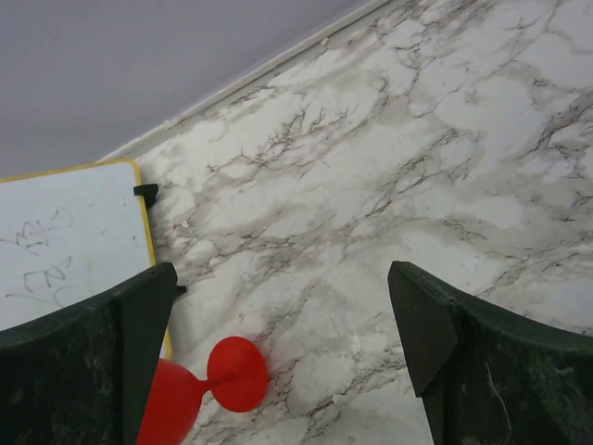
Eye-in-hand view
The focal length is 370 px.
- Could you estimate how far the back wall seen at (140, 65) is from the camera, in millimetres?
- Roughly 462 millimetres
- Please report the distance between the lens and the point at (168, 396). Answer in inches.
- Roughly 9.6 inches
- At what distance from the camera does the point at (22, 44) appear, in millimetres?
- Roughly 400 millimetres
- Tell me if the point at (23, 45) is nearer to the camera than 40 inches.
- Yes
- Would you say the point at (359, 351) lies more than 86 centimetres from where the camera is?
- No
